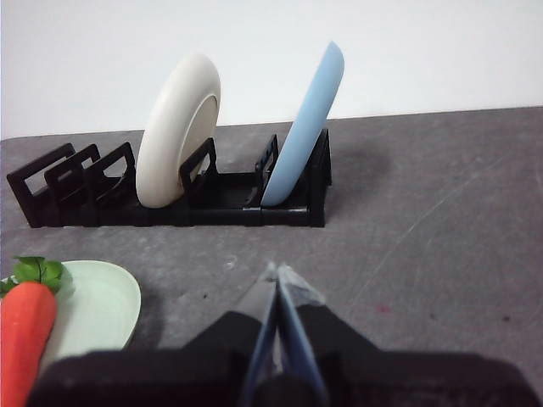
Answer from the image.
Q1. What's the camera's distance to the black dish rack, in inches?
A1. Roughly 21 in

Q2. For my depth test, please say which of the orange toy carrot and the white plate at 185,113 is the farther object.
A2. The white plate

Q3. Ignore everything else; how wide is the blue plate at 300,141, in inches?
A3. Roughly 1 in

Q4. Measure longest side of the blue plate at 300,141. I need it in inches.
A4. Roughly 7 in

